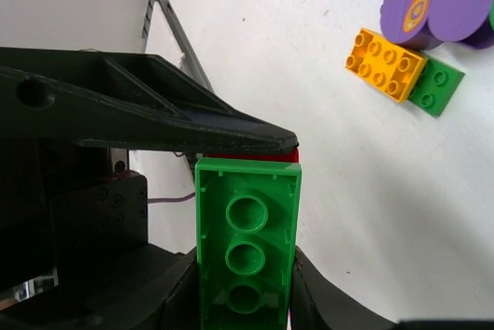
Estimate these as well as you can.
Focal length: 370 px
[request] Does the small green brick seen at x=434, y=86 have a width below 60 millimeters? (Y/N)
[reply] Y
[request] the spot where the loose orange brick seen at x=385, y=63 is: what camera-relative move (left/right, up/down, forward/back) gets the small green brick seen at x=434, y=86 there?
[reply] left: 32 millimeters, up: 19 millimeters, forward: 7 millimeters
